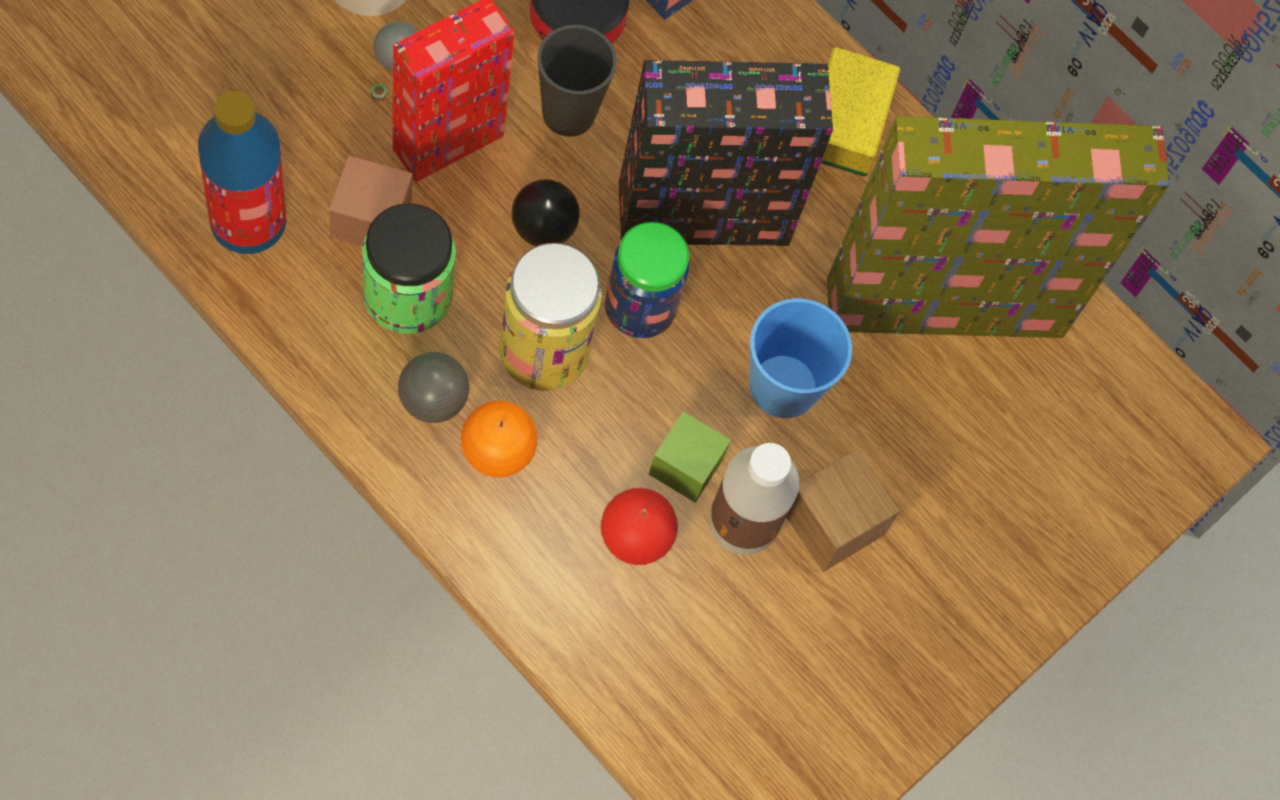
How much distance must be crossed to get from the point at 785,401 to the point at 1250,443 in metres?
0.405

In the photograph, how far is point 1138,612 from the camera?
2509 mm

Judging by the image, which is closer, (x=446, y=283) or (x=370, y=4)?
(x=446, y=283)

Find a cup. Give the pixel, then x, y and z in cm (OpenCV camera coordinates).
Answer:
(575, 70), at (-5.5, -27.9, 189.9)

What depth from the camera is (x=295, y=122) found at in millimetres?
1889

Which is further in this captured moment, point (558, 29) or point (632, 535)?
point (558, 29)

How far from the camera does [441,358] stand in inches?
69.54

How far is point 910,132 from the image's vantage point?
1.626m

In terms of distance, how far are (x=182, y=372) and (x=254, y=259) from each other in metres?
0.691

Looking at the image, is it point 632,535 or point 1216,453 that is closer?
point 632,535

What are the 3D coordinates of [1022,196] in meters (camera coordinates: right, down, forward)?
(0.280, -0.149, 1.645)

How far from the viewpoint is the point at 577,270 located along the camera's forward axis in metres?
1.715

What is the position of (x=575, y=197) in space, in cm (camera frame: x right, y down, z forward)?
(-5.3, -16.7, 184.6)

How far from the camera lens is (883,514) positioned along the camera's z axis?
5.731ft

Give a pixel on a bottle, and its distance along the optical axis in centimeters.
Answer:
(242, 176), 171.7 centimeters

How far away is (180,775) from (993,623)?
0.955 meters

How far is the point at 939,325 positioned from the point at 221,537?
0.927m

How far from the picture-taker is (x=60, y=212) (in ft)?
8.375

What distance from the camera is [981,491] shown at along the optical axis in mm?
1829
